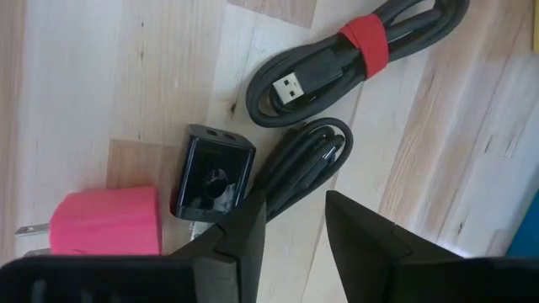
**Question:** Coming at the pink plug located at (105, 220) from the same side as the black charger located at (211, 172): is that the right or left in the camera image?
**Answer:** right

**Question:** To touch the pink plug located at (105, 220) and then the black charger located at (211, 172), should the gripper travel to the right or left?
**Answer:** right

